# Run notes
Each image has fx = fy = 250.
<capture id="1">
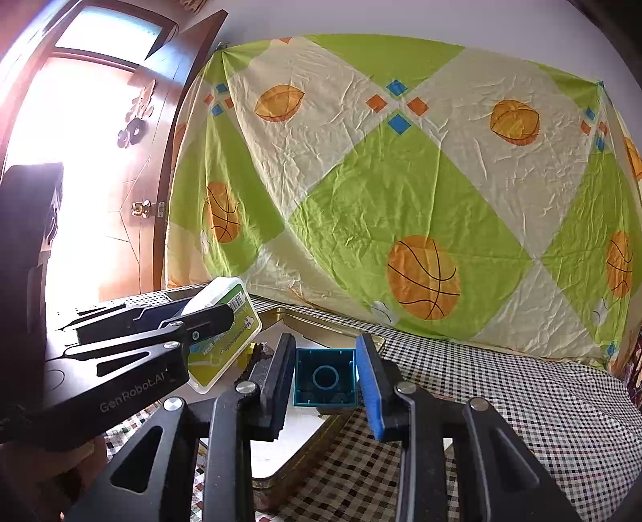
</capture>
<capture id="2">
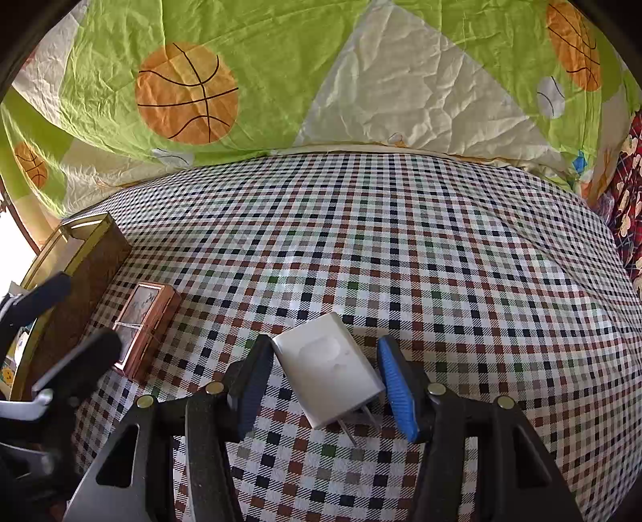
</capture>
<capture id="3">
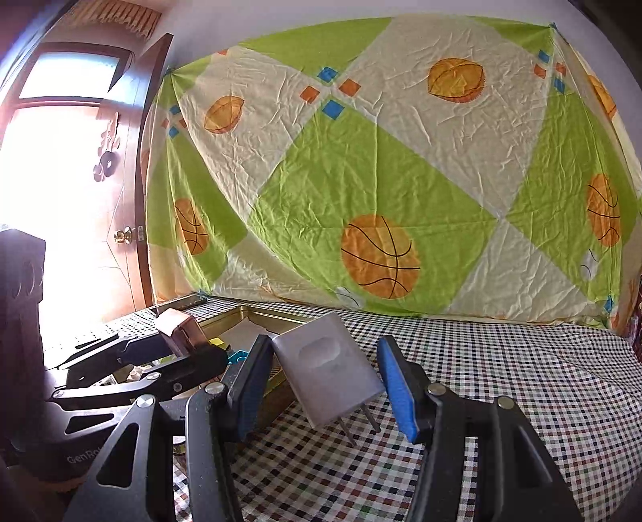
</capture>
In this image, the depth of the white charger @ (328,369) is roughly 10.2 centimetres.
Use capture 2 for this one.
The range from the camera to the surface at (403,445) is 9.3 centimetres.
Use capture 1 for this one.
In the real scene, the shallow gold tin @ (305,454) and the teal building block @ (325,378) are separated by 8.7 centimetres, point to point.
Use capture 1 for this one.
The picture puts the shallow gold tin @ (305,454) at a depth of 14.3 centimetres.
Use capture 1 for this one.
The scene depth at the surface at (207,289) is 16.8 centimetres.
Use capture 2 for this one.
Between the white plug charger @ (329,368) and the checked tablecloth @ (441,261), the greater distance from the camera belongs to the checked tablecloth.
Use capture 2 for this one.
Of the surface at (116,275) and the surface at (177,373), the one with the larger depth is the surface at (116,275).
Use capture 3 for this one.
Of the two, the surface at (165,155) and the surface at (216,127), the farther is the surface at (165,155).
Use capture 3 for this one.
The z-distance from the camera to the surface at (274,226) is 52.7 centimetres.
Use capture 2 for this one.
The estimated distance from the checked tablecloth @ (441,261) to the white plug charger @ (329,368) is 11.5 centimetres.
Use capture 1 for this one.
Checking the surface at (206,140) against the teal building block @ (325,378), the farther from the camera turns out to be the surface at (206,140).
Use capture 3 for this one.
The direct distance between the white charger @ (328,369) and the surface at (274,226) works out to 46.4 centimetres.
